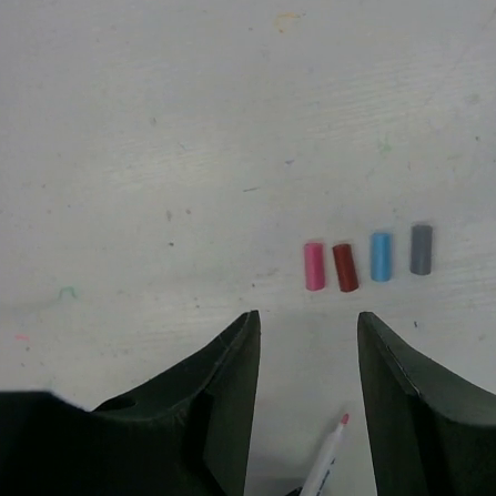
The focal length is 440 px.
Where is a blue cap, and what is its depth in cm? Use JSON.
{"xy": [381, 243], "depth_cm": 27.7}
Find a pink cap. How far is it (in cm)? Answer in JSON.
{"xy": [314, 251], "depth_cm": 28.8}
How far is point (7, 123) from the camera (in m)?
0.316
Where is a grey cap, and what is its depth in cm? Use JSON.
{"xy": [422, 232], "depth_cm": 27.2}
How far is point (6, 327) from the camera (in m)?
0.348
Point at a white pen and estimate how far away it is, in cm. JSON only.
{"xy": [316, 479], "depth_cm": 32.2}
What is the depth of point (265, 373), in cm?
31.6
